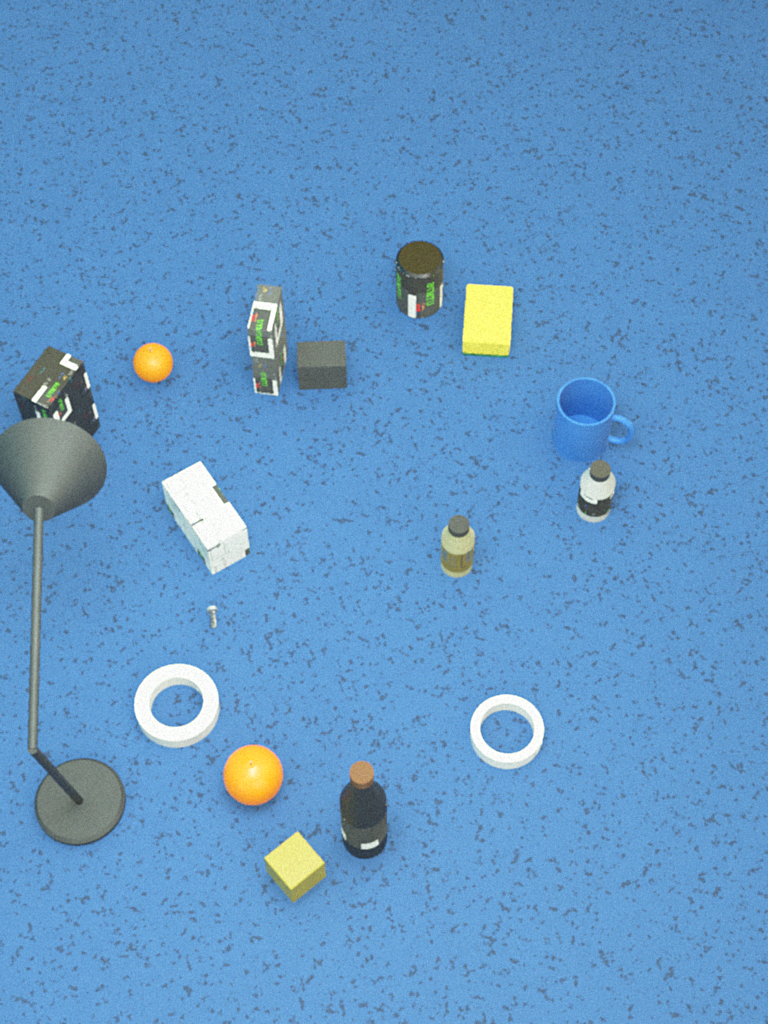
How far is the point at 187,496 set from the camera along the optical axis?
2496mm

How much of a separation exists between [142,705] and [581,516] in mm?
698

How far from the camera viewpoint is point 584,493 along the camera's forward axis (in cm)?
250.8

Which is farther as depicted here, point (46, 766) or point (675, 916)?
point (675, 916)

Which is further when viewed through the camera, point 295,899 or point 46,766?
point 295,899

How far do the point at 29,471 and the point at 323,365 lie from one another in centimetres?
65.7

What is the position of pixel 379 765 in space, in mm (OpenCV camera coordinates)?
(-6, 346, 2368)

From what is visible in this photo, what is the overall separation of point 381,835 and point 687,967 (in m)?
0.427

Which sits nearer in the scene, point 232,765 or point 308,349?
point 232,765

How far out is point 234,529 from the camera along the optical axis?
97.14 inches

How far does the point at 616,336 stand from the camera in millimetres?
2731

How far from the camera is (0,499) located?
258.8cm

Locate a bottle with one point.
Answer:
(596, 492)

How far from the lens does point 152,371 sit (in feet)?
8.702

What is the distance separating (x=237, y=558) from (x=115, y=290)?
542 millimetres

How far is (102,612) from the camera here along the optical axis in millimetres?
2491

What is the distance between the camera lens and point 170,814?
2.335 m

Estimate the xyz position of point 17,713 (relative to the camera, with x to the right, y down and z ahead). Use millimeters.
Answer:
(-510, 280, 2411)
